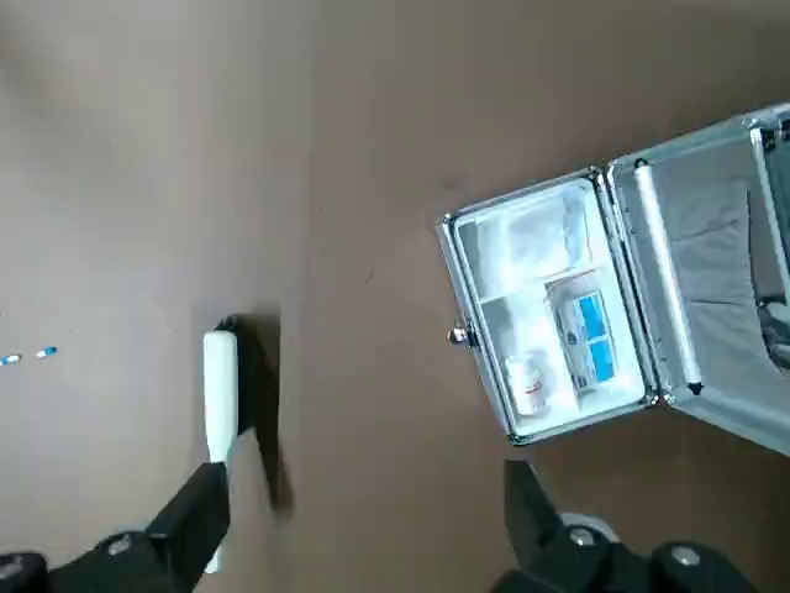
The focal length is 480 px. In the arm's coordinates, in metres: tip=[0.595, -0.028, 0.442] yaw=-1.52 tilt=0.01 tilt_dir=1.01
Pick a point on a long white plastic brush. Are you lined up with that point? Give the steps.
Long white plastic brush: pixel (220, 346)
Going straight down, the gripper lands at: (393, 303)
Offset right in the image: about -0.195 m
Offset up in the image: about -0.041 m
Image right, in the arm's axes = (cos(yaw), sin(yaw)) = (cos(-1.52), sin(-1.52)) = (0.051, -0.999)
Image up, in the arm's axes = (-sin(yaw), cos(yaw)) = (0.999, 0.051)
Move = offset right * image right + offset up * image up = -0.195 * (0.051, -0.999) + (-0.041) * (0.999, 0.051) = (-0.051, 0.193) m
Goal = tip + move = (0.595, -0.028) + (-0.051, 0.193) = (0.544, 0.165) m
Length of the move = sqrt((-0.051)^2 + 0.193^2) = 0.200 m
Lined up (within 0.02 m)? 0.200 >= 0.02, so no
